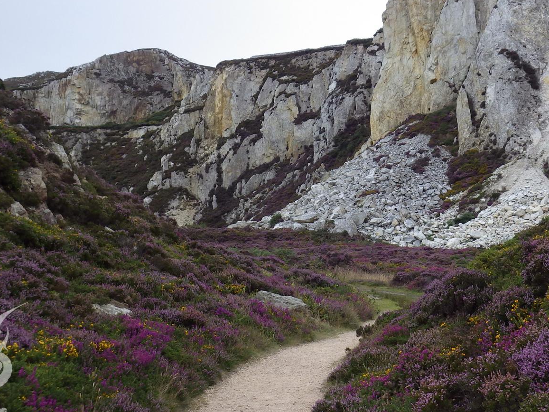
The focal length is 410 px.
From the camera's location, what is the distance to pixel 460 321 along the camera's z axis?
776cm

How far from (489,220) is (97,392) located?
1239 inches

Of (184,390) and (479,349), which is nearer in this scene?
(479,349)

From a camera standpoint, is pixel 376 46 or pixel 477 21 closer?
pixel 477 21

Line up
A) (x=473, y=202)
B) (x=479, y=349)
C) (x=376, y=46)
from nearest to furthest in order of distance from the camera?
(x=479, y=349) → (x=473, y=202) → (x=376, y=46)

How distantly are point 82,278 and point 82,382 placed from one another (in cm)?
466

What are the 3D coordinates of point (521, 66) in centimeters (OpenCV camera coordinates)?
(2664, -1513, 4058)

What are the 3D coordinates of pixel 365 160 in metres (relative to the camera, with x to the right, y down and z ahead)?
(11.58, -5.72, 50.65)

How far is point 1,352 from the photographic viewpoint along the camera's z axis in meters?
5.97

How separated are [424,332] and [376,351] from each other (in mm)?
1094

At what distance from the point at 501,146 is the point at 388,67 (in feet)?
85.0

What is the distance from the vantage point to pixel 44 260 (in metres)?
10.2

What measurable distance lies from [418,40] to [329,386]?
59146 mm

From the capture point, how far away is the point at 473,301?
310 inches

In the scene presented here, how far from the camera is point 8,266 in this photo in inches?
361

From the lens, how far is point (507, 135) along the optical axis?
39185 mm

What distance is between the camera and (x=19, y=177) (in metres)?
13.5

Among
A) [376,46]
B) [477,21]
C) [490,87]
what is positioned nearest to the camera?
[490,87]

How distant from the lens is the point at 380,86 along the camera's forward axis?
60.3m

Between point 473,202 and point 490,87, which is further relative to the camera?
point 490,87

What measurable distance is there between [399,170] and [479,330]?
1596 inches

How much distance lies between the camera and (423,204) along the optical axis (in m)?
39.0

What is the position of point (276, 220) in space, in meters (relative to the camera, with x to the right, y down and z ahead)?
(0.55, 1.63, 45.81)
